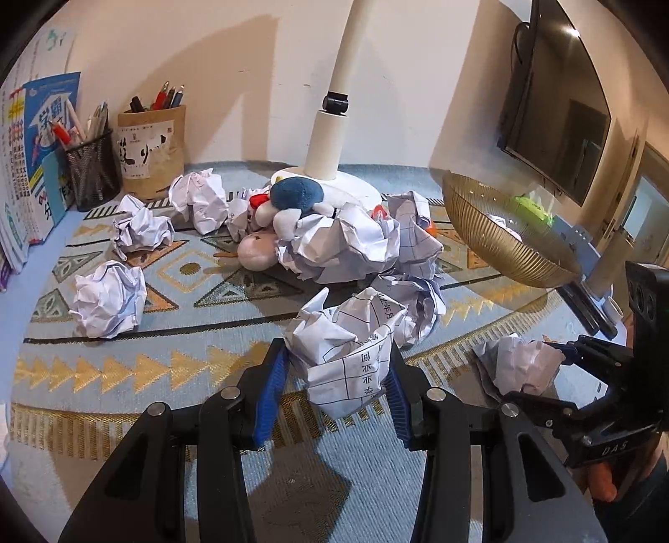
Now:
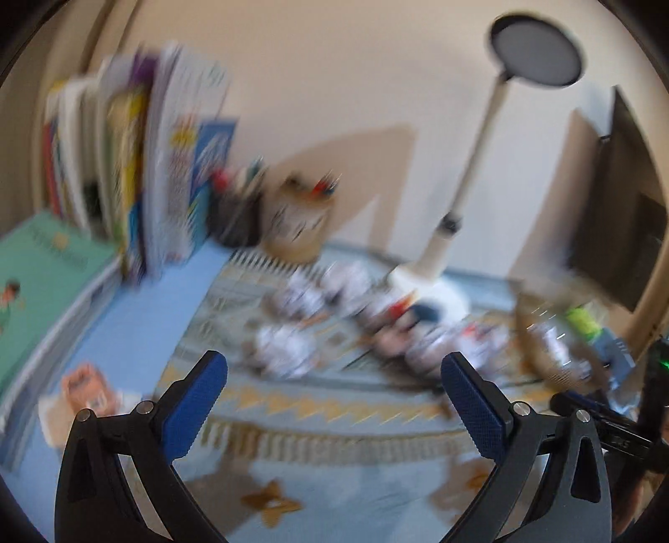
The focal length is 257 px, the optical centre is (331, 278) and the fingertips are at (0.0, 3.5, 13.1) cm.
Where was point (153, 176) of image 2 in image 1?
out of view
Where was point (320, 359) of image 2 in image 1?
[167, 297]
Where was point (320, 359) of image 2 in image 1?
[166, 297]
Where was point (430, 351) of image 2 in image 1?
[306, 242]
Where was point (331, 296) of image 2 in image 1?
[184, 216]
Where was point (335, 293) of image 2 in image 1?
[185, 209]
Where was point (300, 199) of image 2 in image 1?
[140, 119]
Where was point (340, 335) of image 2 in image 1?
[195, 261]
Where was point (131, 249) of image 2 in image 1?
out of view
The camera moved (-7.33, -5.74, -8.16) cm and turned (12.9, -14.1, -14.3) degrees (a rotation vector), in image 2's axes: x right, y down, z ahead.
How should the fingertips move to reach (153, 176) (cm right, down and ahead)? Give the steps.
Match in image 1: out of view, so can't triangulate
Depth ≈ 21.5 cm
Right of the camera ≈ -19.5 cm
Down from the camera ≈ -11.2 cm
Offset = (right, down, depth) - fingertips = (-19.5, -11.2, 21.5) - (0.0, 3.5, 13.1) = (-19.5, -14.7, 8.4) cm
Between the fingers? no
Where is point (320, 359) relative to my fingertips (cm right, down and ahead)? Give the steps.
Match in image 1: (167, 297)
Lens distortion: too large to triangulate
Depth ≈ 26.4 cm
Right of the camera ≈ -1.2 cm
Down from the camera ≈ 8.5 cm
Offset = (right, down, depth) - fingertips = (-1.2, 8.5, 26.4) - (0.0, 3.5, 13.1) = (-1.2, 5.0, 13.3) cm
Between the fingers? no
